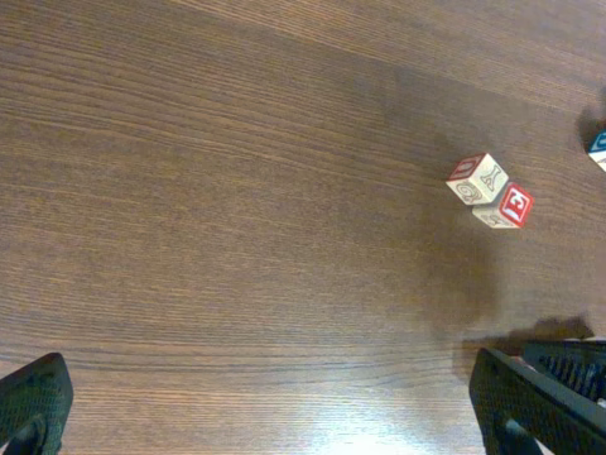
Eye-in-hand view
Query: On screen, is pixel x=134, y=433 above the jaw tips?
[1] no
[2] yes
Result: [1]
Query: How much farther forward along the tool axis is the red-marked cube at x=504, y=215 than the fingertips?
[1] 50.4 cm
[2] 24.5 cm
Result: [2]
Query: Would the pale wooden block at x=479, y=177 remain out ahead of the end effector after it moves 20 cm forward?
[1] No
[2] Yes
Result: [2]
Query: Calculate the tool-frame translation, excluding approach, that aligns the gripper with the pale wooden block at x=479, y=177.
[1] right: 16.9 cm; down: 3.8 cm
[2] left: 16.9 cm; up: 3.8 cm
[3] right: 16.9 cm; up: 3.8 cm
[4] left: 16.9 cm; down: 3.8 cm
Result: [1]
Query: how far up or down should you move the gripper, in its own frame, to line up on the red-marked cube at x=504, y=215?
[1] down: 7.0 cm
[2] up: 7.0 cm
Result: [1]
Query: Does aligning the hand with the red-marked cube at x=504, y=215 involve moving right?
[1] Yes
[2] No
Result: [1]
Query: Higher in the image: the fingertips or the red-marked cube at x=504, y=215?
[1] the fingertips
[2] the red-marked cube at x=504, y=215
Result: [2]
